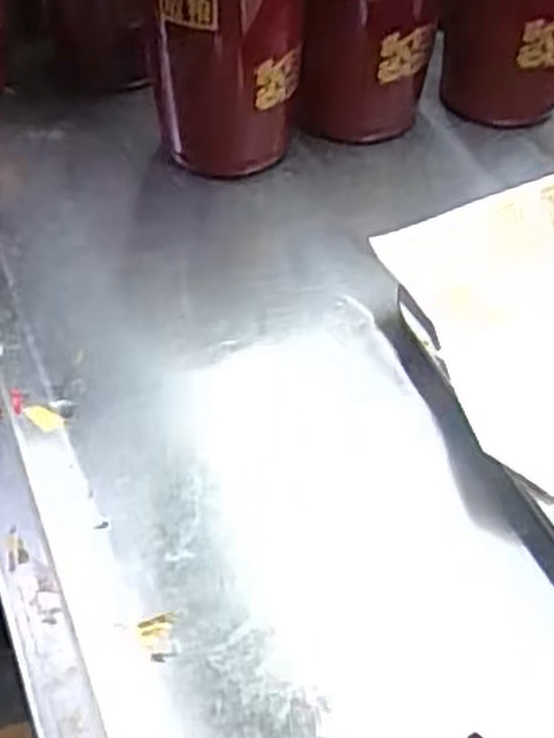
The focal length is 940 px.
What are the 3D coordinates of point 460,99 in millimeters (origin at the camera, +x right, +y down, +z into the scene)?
(114, -167, 599)

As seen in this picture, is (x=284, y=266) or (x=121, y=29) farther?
(x=121, y=29)

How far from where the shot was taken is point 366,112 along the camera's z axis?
1.877ft

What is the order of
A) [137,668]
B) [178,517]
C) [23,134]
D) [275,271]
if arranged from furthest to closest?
[23,134] → [275,271] → [178,517] → [137,668]

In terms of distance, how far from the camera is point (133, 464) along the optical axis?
40.5cm

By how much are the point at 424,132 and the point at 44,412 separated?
31.0 cm

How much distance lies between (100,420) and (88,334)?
5.4 cm

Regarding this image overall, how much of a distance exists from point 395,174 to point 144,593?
304mm

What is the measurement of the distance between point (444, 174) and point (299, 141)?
91 mm

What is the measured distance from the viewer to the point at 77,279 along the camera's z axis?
1.609 ft

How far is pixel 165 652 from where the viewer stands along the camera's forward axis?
345 millimetres

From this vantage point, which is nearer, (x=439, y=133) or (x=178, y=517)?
(x=178, y=517)

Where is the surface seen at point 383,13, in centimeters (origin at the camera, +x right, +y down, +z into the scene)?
(6.5, -21.6, 59.1)

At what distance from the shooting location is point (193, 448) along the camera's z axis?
0.41 metres

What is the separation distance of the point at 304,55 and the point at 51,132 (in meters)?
0.16

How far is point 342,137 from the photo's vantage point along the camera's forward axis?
58.3 cm

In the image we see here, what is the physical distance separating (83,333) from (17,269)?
6.8 centimetres

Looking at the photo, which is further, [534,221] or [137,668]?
[534,221]

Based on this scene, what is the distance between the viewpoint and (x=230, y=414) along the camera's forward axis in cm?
42.4

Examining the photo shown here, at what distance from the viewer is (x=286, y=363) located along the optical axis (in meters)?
0.45

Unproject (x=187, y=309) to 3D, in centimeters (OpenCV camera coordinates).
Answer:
(-4.5, -2.9, 47.4)

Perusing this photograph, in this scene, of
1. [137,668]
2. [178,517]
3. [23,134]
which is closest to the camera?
[137,668]

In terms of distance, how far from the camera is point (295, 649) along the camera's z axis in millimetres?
349
